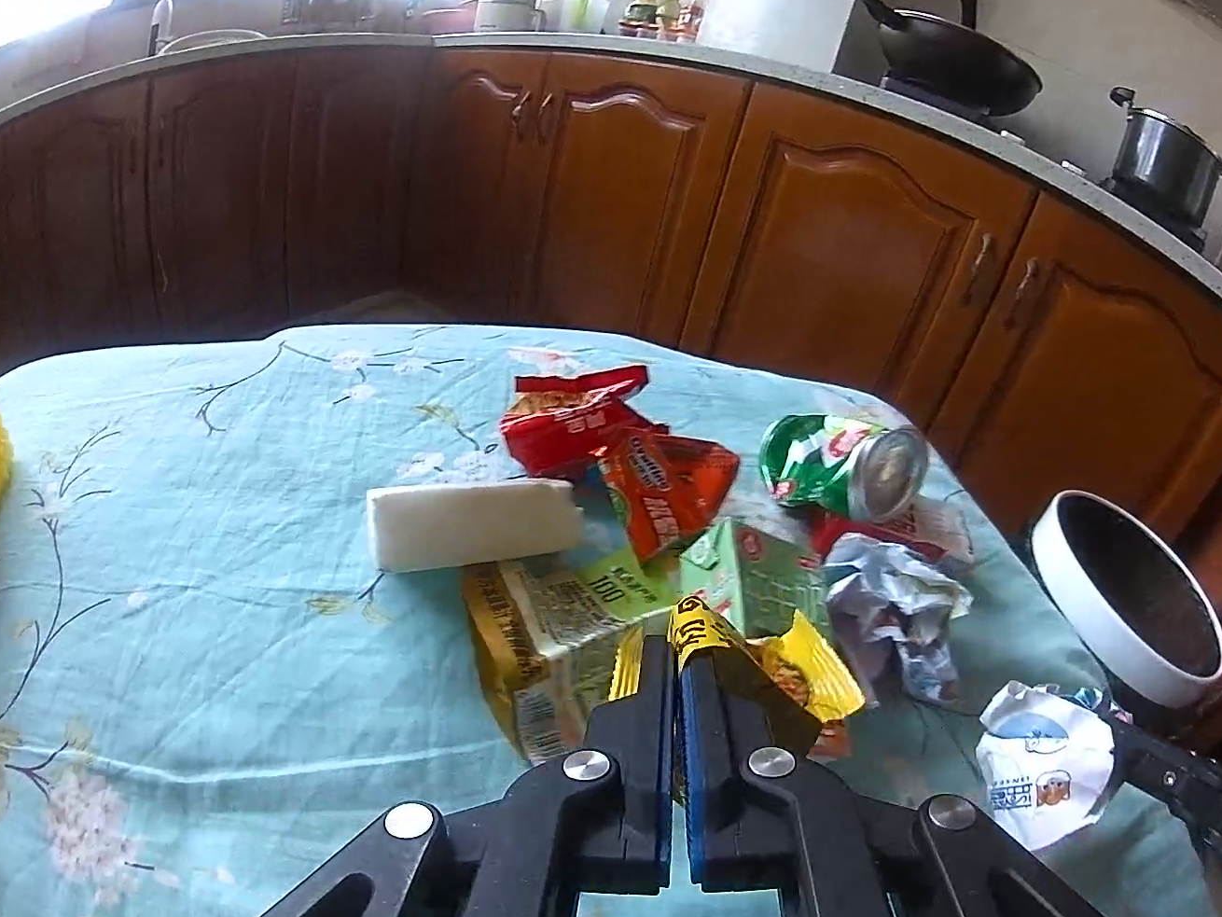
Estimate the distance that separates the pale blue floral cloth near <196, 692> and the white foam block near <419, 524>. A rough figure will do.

0.13 m.

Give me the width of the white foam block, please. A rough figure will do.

0.03 m.

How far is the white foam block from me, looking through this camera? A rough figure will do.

0.22 m.

